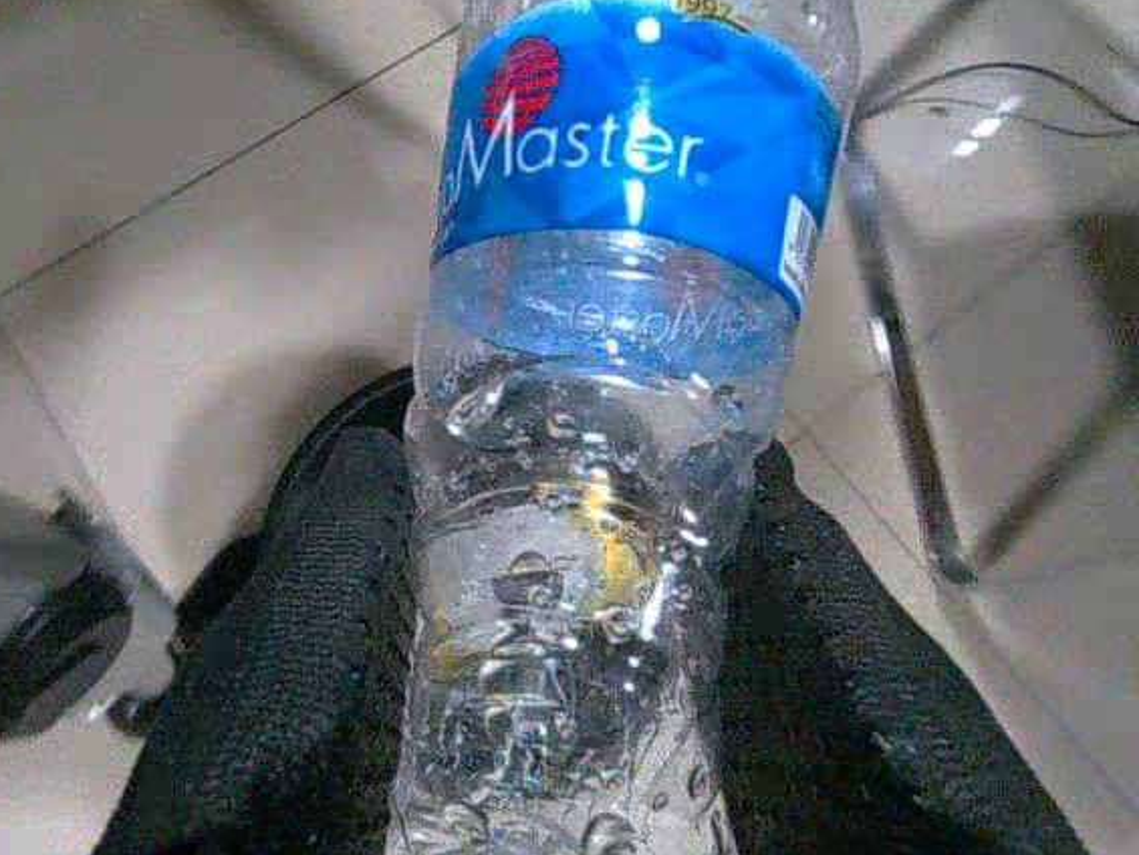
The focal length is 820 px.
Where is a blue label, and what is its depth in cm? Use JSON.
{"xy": [646, 144], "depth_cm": 8.2}
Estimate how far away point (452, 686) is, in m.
0.08
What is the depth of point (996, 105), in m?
0.82
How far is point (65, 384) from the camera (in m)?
0.75
